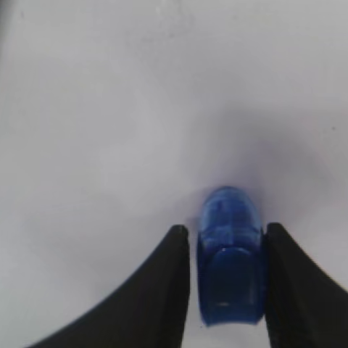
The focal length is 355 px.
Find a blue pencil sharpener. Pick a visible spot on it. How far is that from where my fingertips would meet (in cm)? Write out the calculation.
Where the fingertips would meet: at (223, 235), depth ~ 12.1 cm
Blue pencil sharpener: at (227, 269), depth ~ 9.8 cm
Ahead = object depth - fingertip depth = 9.8 - 12.1 = -2.3 cm
Right of the fingertips ~ 0.1 cm
Down from the fingertips ~ 0.4 cm
Distance = sqrt(ahead**2 + right**2 + down**2) = sqrt((-2.3)**2 + 0.1**2 + 0.4**2) = 2.3 cm
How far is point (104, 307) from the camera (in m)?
0.073
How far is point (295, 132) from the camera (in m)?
0.120
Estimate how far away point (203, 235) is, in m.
0.102
